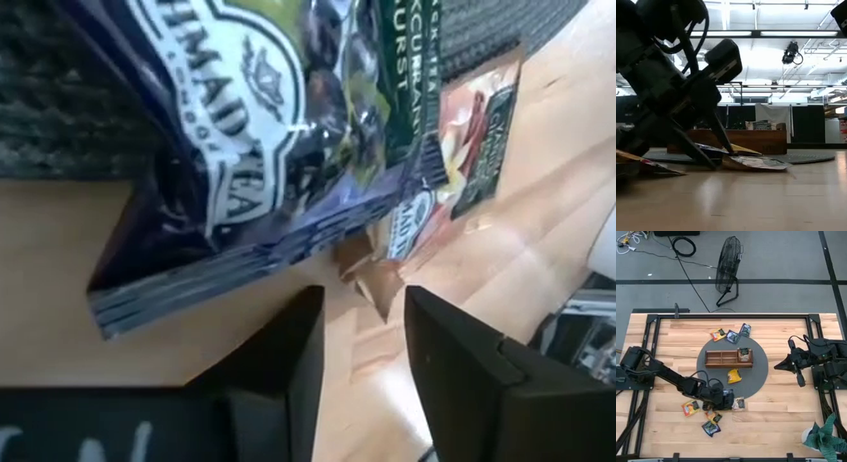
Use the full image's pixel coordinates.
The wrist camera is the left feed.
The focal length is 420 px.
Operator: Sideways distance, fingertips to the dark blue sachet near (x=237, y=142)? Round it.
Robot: left: 2 centimetres
